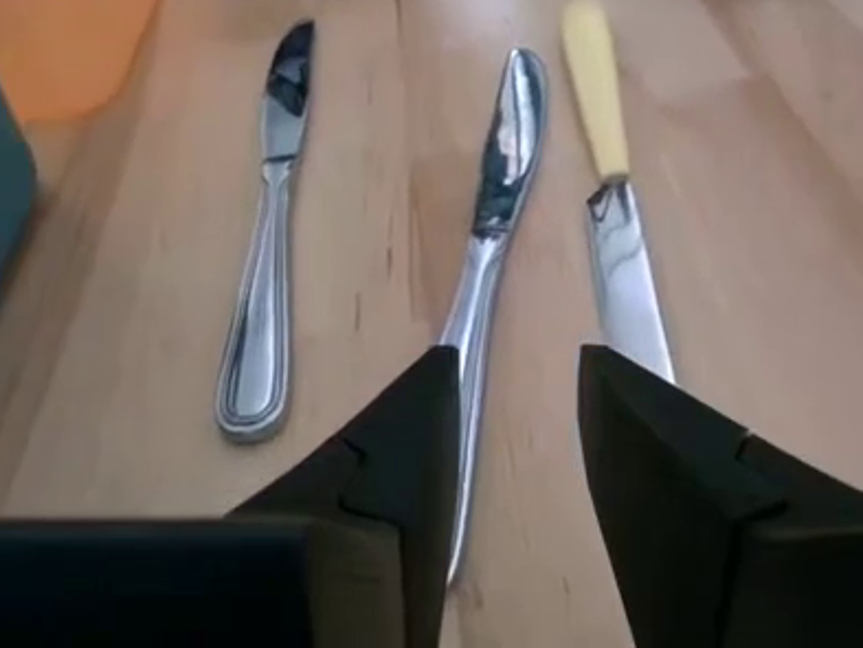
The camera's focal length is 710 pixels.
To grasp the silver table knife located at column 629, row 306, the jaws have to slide right.
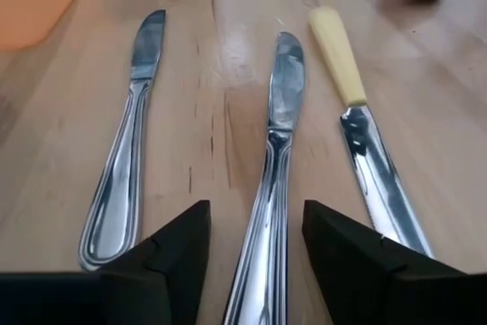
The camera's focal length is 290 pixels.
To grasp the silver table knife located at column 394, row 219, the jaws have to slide right.
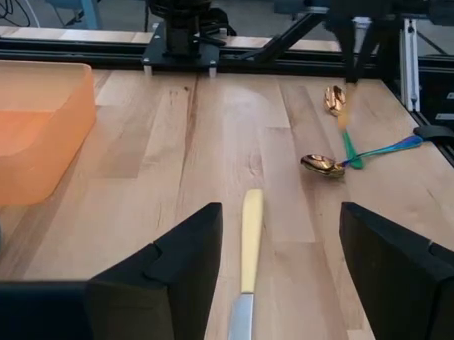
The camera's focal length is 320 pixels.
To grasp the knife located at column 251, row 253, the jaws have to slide left.
